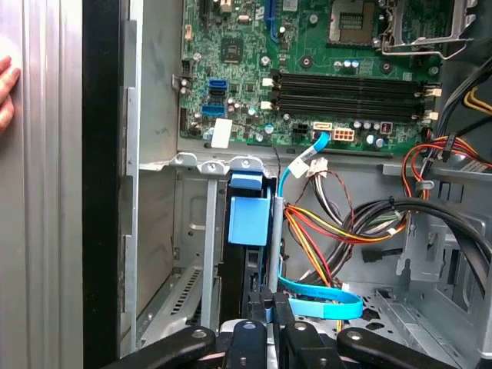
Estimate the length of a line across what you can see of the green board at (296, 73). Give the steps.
Physical size ≈ 22.4 cm
Edge pixels: (191, 73), (428, 73)
Size in the image = 428 - 191 = 237 px
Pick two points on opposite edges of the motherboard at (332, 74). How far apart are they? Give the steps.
Physical size ≈ 24.1 cm
Edge pixels: (182, 69), (438, 79)
Size in the image = √((438 - 182)² + (79 - 69)²) = 256 px
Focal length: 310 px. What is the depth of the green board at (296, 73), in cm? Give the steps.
Distance from the camera = focal length · physical size / size in the image = 310 · 22.4 / 237 = 29.3 cm
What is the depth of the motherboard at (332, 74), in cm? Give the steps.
Distance from the camera = focal length · physical size / size in the image = 310 · 24.1 / 256 = 29.2 cm
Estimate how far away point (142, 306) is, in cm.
22.3
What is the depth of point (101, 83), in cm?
14.5
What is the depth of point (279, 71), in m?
0.272
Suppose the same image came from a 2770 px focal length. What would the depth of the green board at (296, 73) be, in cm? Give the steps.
Distance from the camera = focal length · physical size / size in the image = 2770 · 22.4 / 237 = 261.8 cm
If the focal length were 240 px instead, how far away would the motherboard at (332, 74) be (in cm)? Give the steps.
Distance from the camera = focal length · physical size / size in the image = 240 · 24.1 / 256 = 22.6 cm
